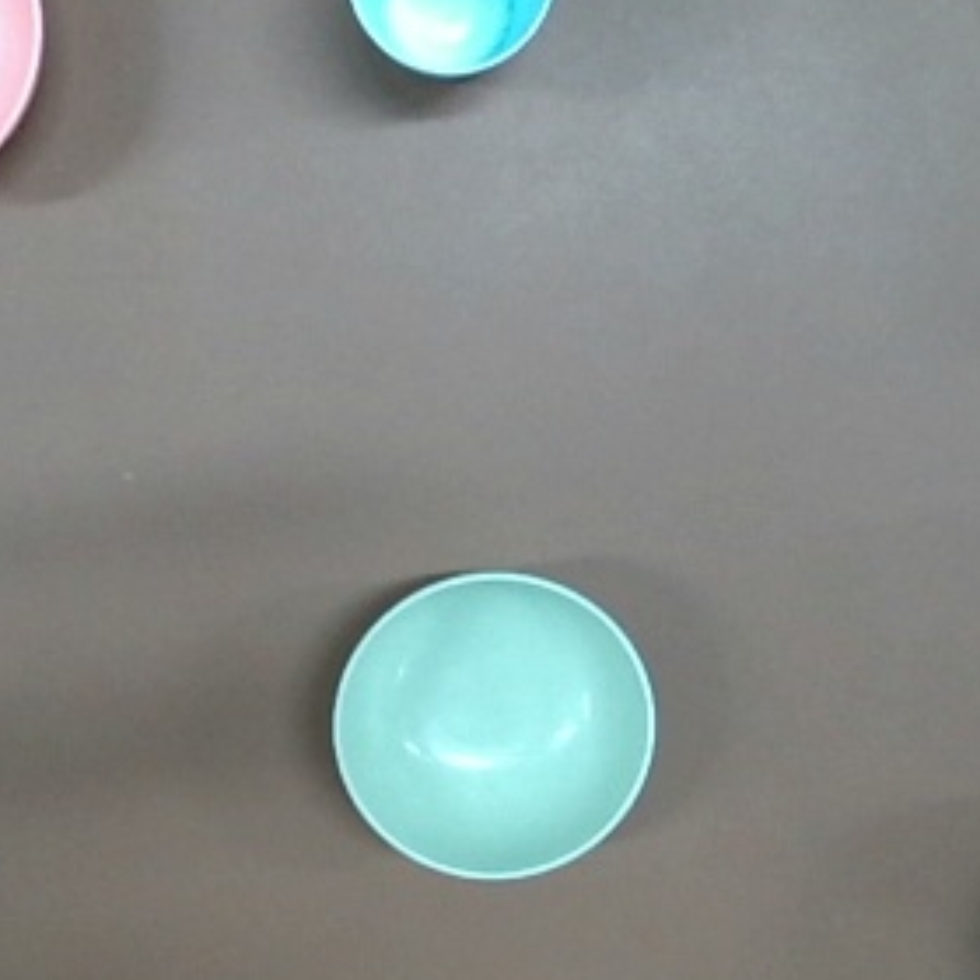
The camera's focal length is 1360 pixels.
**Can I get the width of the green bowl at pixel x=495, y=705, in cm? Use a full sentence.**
The green bowl at pixel x=495, y=705 has a width of 13.8 centimetres.

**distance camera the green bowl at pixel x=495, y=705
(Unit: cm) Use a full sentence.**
The green bowl at pixel x=495, y=705 is at a depth of 61.5 centimetres.

